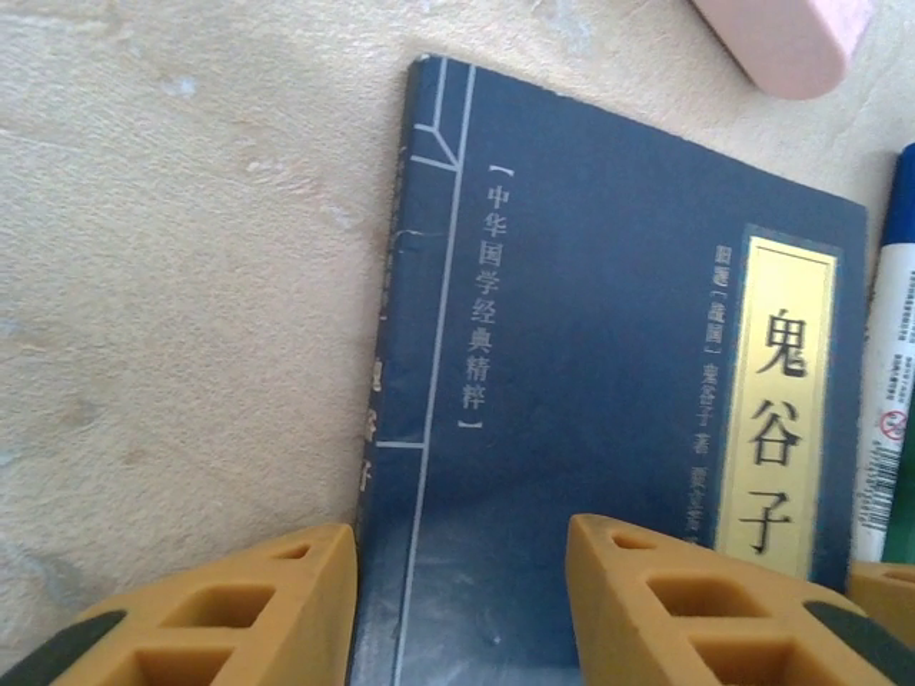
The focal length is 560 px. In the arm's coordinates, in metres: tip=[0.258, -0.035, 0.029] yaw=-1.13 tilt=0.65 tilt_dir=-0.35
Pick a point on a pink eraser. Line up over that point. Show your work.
Pink eraser: at (788, 36)
Going straight down, the gripper lands at: (443, 534)
Offset right in the image: about 0.084 m
Offset up in the image: about 0.104 m
Image right, in the arm's axes = (cos(yaw), sin(yaw)) = (cos(-1.13), sin(-1.13)) = (0.427, -0.904)
Image up, in the arm's axes = (-sin(yaw), cos(yaw)) = (0.904, 0.427)
Move = offset right * image right + offset up * image up = 0.084 * (0.427, -0.904) + 0.104 * (0.904, 0.427) = (0.130, -0.032) m
Goal = tip + move = (0.258, -0.035) + (0.130, -0.032) = (0.388, -0.067) m
Distance to move = sqrt(0.130^2 + (-0.032)^2) = 0.134 m
Lined up to begin with (within 0.02 m)? 0.134 >= 0.02, so no
